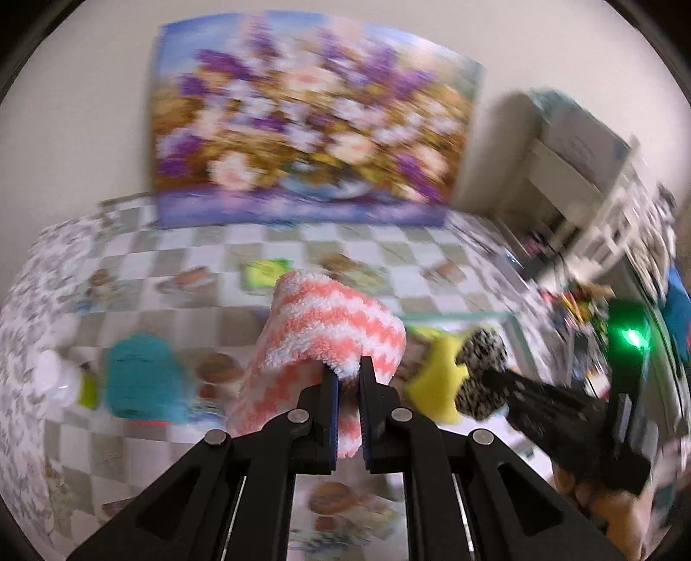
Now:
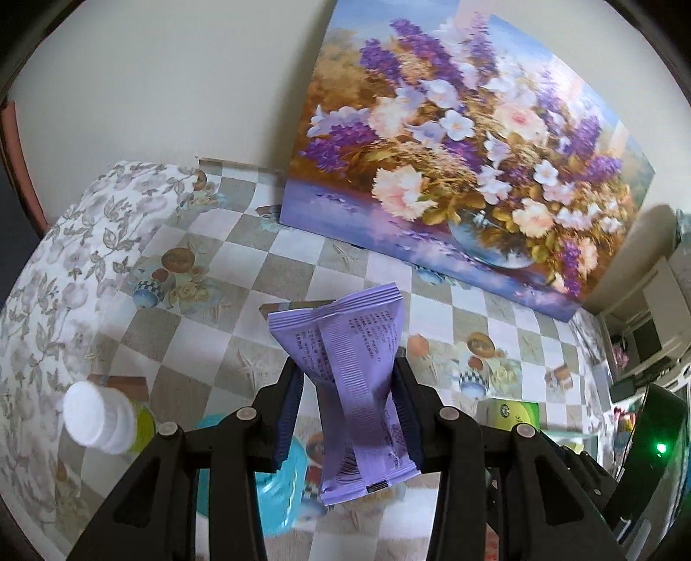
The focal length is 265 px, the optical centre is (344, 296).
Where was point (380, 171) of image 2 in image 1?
[209, 162]
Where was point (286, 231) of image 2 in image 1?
[168, 233]
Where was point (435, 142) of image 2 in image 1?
[247, 126]
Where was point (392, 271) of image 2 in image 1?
[248, 232]
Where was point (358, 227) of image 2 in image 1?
[213, 210]
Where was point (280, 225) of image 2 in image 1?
[163, 230]
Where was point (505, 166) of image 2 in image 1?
[311, 119]
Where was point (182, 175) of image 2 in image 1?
[91, 221]
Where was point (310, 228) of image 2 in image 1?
[183, 223]
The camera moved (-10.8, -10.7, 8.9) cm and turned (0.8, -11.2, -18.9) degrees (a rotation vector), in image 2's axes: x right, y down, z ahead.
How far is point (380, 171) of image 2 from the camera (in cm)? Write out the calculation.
In image 1: (209, 162)
Lens distortion: too large to triangulate
Depth by eye ≈ 30.8 cm
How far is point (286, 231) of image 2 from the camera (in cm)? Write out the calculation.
In image 1: (168, 233)
Lens distortion: too large to triangulate
Depth by eye ≈ 37.1 cm
